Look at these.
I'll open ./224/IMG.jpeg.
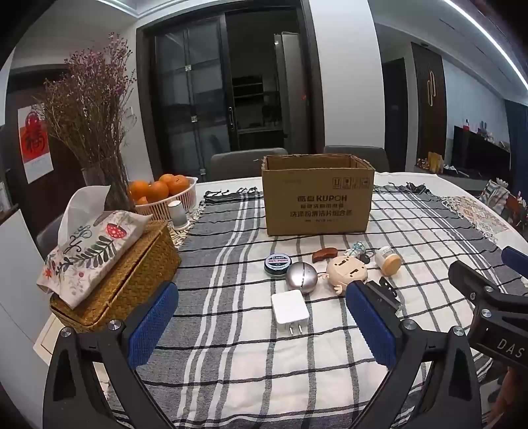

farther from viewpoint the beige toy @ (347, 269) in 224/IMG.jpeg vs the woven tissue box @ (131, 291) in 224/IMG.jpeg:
the beige toy
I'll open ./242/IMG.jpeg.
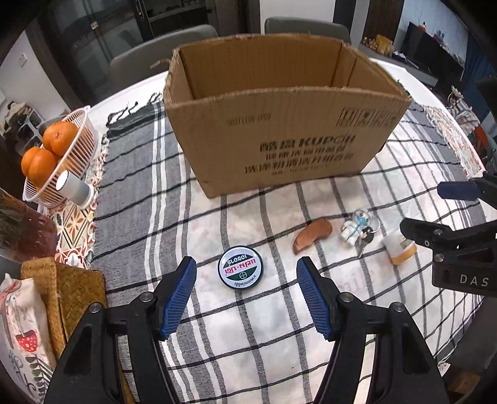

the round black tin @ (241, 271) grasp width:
49 mm
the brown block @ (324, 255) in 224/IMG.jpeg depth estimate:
365 mm
